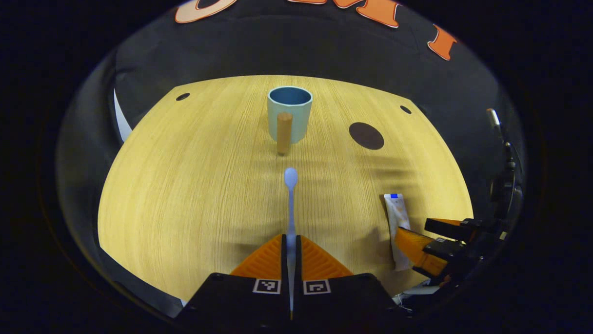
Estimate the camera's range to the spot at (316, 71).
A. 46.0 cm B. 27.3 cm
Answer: A.
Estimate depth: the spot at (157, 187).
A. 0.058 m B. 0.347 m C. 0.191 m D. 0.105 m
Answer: C.
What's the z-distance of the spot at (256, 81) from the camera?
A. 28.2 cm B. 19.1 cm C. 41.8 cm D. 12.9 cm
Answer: C.
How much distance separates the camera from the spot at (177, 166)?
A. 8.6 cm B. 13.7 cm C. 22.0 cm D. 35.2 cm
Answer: C.
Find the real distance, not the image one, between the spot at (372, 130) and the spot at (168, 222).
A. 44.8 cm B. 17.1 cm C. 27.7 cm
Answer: A.
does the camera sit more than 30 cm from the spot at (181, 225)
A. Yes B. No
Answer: B.
